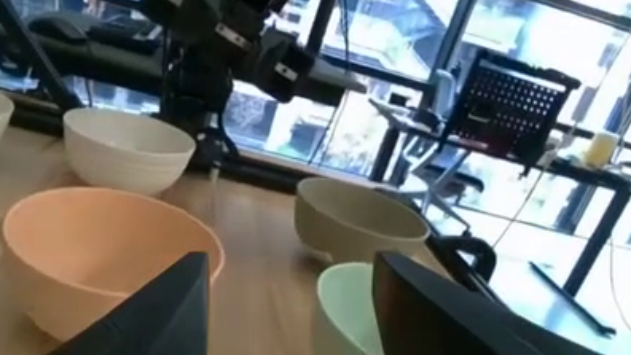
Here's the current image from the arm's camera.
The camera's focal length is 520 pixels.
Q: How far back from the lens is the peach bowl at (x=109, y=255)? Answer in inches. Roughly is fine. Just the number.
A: 16
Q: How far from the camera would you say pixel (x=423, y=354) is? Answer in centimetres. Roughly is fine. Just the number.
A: 9
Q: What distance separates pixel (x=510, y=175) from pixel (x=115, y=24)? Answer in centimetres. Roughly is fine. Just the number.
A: 332
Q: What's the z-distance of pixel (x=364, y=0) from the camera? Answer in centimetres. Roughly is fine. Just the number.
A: 370
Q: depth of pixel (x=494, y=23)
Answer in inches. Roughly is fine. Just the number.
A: 154
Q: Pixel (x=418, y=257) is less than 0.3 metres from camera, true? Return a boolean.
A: False
